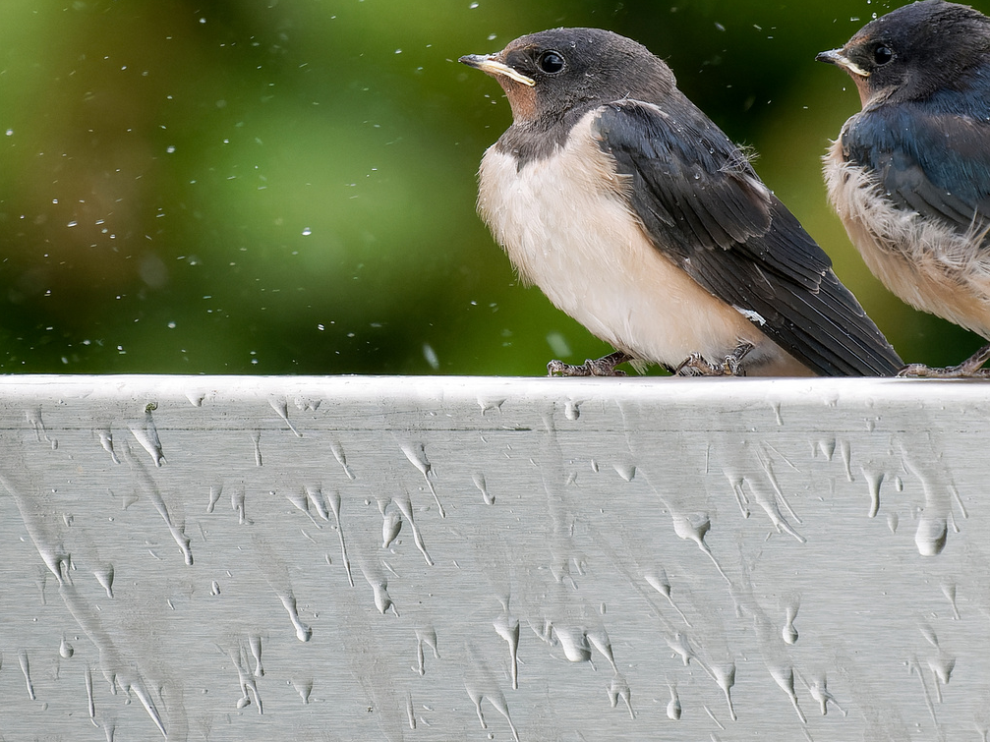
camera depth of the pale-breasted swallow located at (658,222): 57.5 centimetres
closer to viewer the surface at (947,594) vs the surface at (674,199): the surface at (947,594)
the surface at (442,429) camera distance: 39.2 centimetres
